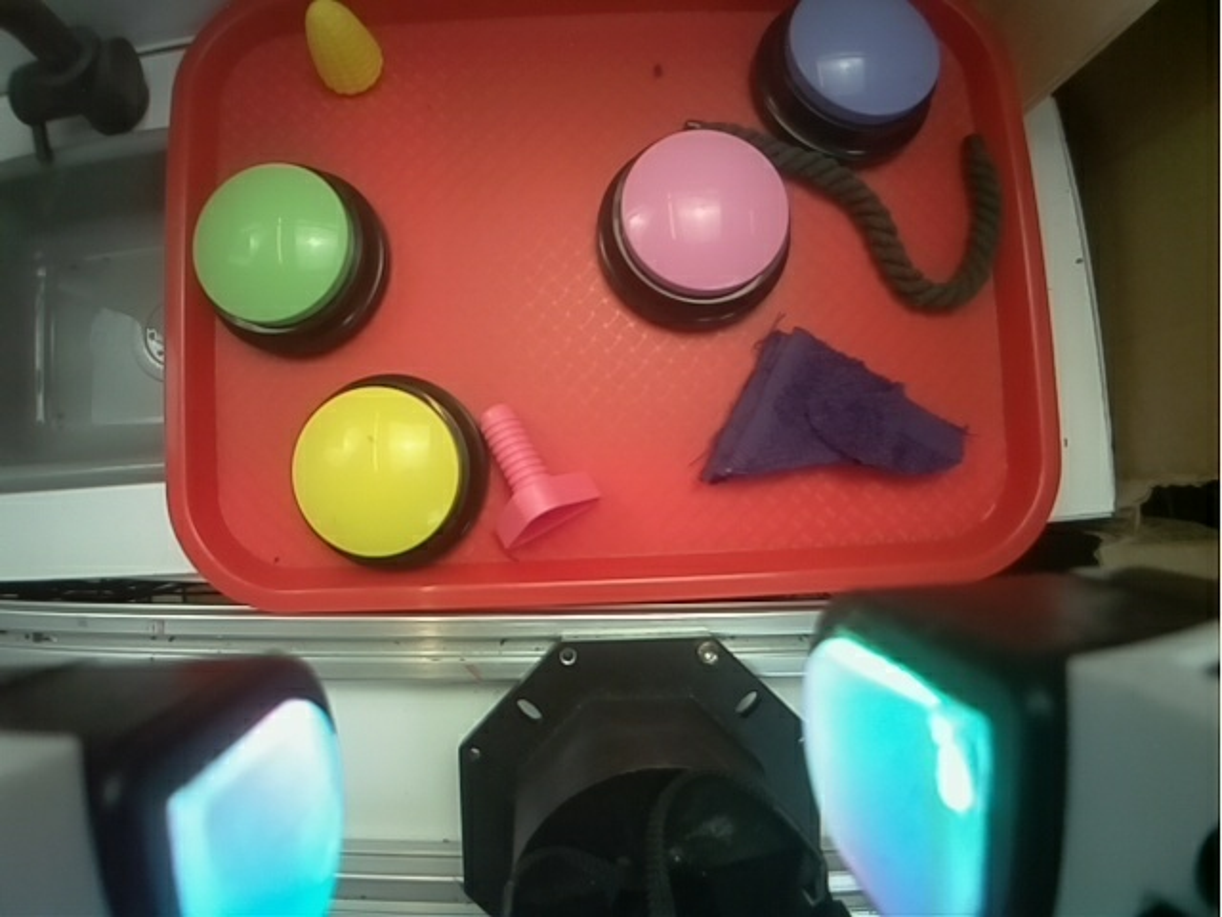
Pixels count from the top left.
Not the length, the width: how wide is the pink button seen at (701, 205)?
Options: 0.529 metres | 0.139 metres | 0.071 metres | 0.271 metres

0.071 metres

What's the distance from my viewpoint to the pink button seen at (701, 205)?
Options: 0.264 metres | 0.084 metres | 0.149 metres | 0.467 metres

0.264 metres

